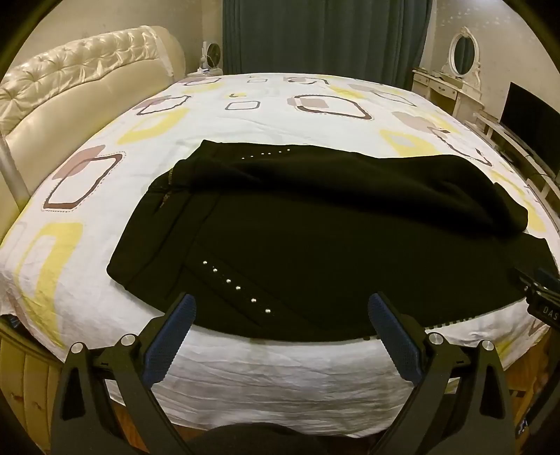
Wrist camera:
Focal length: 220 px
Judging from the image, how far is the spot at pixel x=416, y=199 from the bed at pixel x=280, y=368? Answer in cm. Around 27.2 cm.
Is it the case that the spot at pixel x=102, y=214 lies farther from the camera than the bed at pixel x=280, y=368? Yes.
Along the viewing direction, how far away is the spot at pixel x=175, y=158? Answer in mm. Around 371 mm.
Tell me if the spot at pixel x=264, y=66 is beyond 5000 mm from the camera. No.
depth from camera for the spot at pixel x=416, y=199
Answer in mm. Around 259 mm.
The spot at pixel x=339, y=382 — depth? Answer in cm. Around 13.9 cm.
